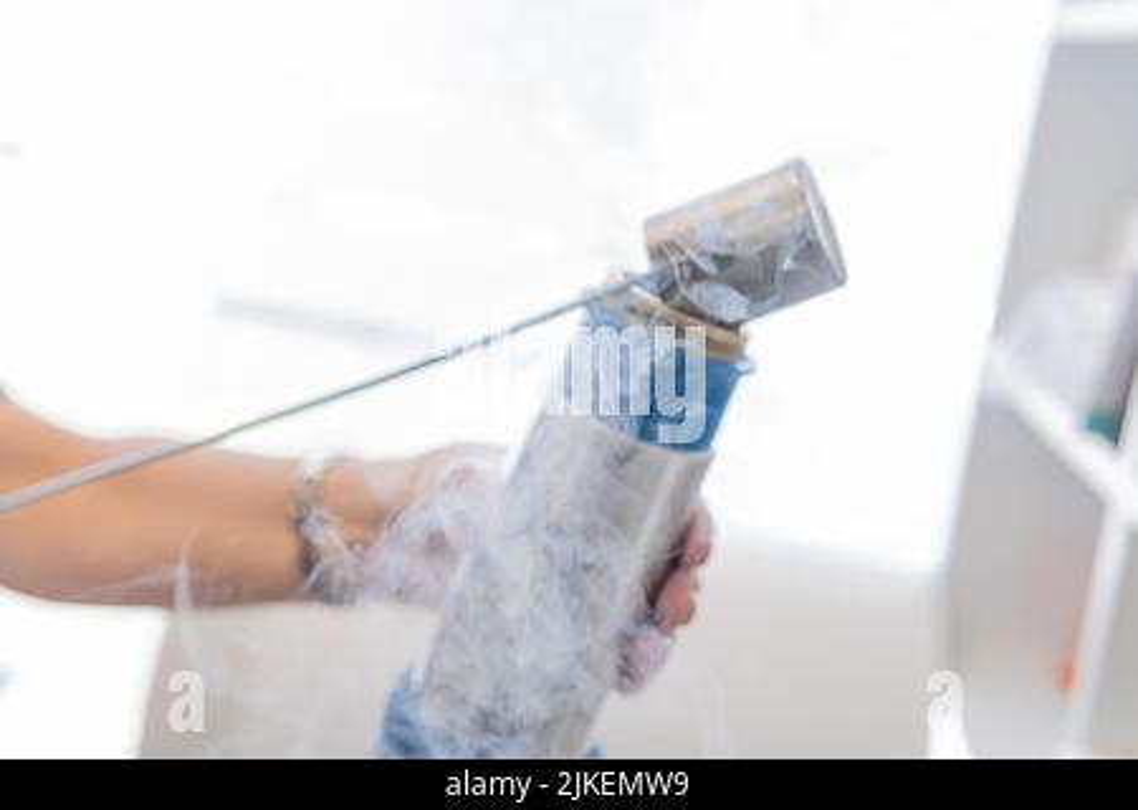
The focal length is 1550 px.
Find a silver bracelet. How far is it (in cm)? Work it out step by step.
Pixel: (322, 537)
Edge pixels: (307, 459), (337, 603)
Span in the image = sqrt((337 - 307)^2 + (603 - 459)^2) = 147 px
True span: about 6.3 cm
Depth = focal length * true span / span in the image = 1550 * 6.3 / 147 = 66.4 cm
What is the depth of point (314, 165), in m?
0.711
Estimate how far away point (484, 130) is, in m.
0.702
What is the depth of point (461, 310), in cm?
67.6
